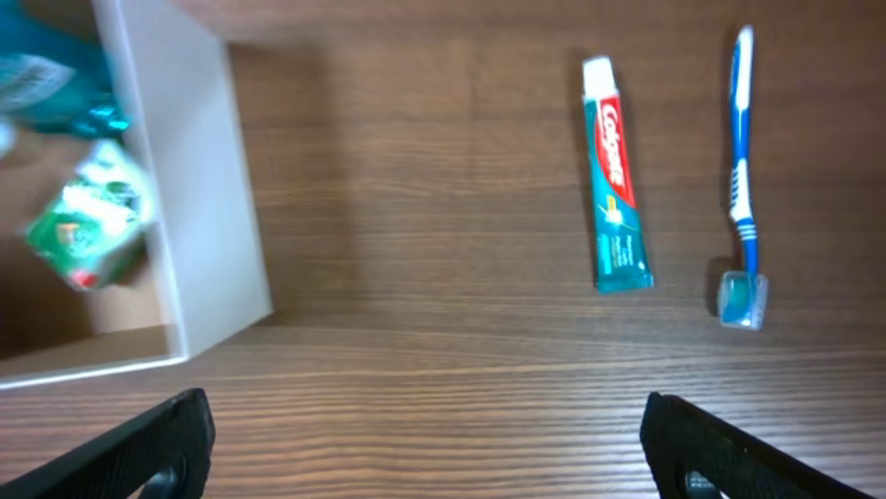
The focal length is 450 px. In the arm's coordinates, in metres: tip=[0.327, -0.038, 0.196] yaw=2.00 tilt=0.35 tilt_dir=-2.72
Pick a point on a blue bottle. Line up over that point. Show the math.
Blue bottle: pixel (57, 94)
Going straight down, the gripper lands at: (440, 275)
Error right in the picture ≈ -0.198 m
Error up in the picture ≈ 0.101 m
Picture right, in the arm's axes = (cos(yaw), sin(yaw)) = (cos(2.00), sin(2.00)) = (-0.416, 0.909)
Picture up, in the arm's axes = (-sin(yaw), cos(yaw)) = (-0.909, -0.416)
Move = error right * picture right + error up * picture up = -0.198 * (-0.416, 0.909) + 0.101 * (-0.909, -0.416) = (-0.009, -0.222) m
New position = tip + move = (0.327, -0.038) + (-0.009, -0.222) = (0.318, -0.260) m
Distance to move = sqrt((-0.009)^2 + (-0.222)^2) = 0.222 m
Lined up to begin with (within 0.02 m)? 0.222 >= 0.02, so no
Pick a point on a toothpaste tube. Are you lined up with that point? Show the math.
Toothpaste tube: pixel (623, 264)
Going straight down, the gripper lands at: (440, 275)
Error right in the picture ≈ 0.118 m
Error up in the picture ≈ 0.011 m
Picture right, in the arm's axes = (cos(yaw), sin(yaw)) = (cos(2.00), sin(2.00)) = (-0.416, 0.909)
Picture up, in the arm's axes = (-sin(yaw), cos(yaw)) = (-0.909, -0.416)
Move = error right * picture right + error up * picture up = 0.118 * (-0.416, 0.909) + 0.011 * (-0.909, -0.416) = (-0.059, 0.103) m
New position = tip + move = (0.327, -0.038) + (-0.059, 0.103) = (0.268, 0.065) m
Distance to move = sqrt((-0.059)^2 + 0.103^2) = 0.119 m
Lined up (within 0.02 m)? 0.119 >= 0.02, so no
